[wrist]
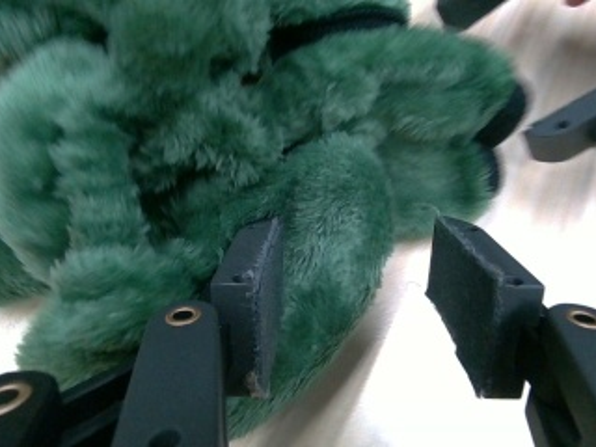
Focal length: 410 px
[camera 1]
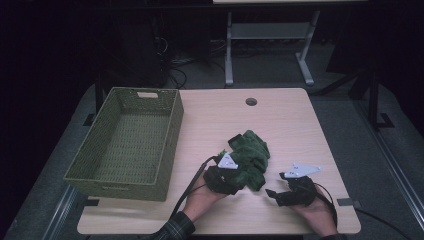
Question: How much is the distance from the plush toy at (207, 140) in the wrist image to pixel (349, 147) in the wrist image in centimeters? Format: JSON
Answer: {"result_cm": 3.3}

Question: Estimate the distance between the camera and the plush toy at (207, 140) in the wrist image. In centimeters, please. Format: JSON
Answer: {"result_cm": 8.8}

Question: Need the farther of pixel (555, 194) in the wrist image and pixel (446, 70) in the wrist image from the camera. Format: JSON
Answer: {"result": "pixel (555, 194) in the wrist image"}

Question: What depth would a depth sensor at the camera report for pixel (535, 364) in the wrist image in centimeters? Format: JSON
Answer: {"result_cm": 6.5}

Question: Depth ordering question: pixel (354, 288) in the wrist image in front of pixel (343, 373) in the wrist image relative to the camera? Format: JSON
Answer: {"result": true}

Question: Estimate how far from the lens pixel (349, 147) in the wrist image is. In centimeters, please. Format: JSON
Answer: {"result_cm": 9.8}

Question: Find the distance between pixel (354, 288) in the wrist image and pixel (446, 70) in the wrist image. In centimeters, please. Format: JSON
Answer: {"result_cm": 5.8}

